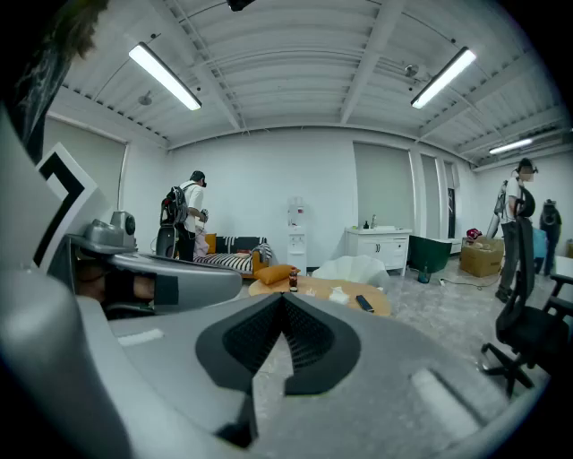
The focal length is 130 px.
lens-to-point (258,202) distance: 2.34 m
point (294,142) distance from point (258,202): 1.26 m
further back: point (320,125) or point (231,296): point (320,125)
point (320,125) distance from point (311,188): 1.18 m
nearer to lens (point (221,226) / point (303,215)): point (303,215)
